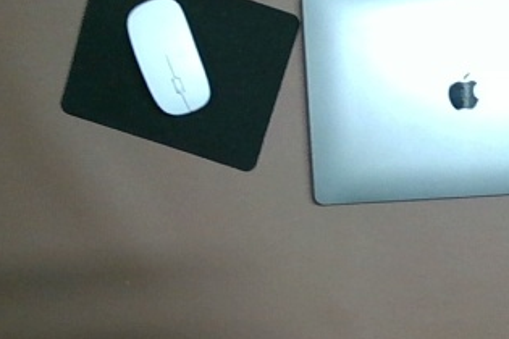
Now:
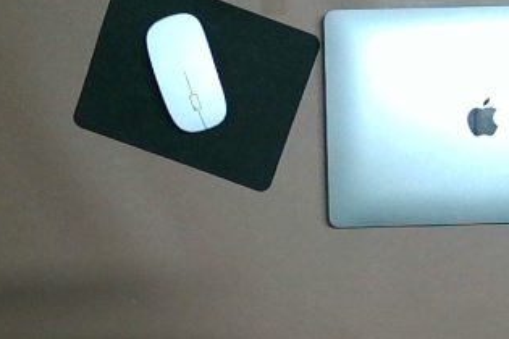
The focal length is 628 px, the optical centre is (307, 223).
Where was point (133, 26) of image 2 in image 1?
[114, 12]
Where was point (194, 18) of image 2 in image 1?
[174, 2]
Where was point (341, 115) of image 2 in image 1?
[323, 93]
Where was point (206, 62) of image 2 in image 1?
[187, 45]
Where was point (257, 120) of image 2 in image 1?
[240, 101]
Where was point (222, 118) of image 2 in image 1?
[205, 100]
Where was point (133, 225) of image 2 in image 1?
[123, 208]
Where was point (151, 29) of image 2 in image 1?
[132, 14]
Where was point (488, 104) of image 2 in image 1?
[469, 77]
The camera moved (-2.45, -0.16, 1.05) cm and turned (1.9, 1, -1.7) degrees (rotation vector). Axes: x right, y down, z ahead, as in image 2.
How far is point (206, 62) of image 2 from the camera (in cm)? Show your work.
In image 1: (187, 45)
Lens distortion: small
Without the rotation = (187, 45) rotated by (-1.9, -1, 1.7) degrees = (182, 63)
Disparity in x = 182 − 206 = -24 px
Pixels from centre = 182 − 307 = -125 px
Depth = (focal length × move right − pixels from centre × move ahead) / disparity = (628 × (-2.45) − (-125) × 1.05) / (-24) = (-1538.6 − (-131.25)) / (-24) = -1407.35 / (-24) = 58.6 cm
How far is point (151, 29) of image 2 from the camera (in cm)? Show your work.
In image 1: (132, 14)
Lens distortion: small
Without the rotation = (132, 14) rotated by (-1.9, -1, 1.7) degrees = (128, 31)
Disparity in x = 128 − 151 = -23 px
Pixels from centre = 128 − 307 = -179 px
Depth = (focal length × move right − pixels from centre × move ahead) / disparity = (628 × (-2.45) − (-179) × 1.05) / (-23) = (-1538.6 − (-187.95)) / (-23) = -1350.65 / (-23) = 58.7 cm
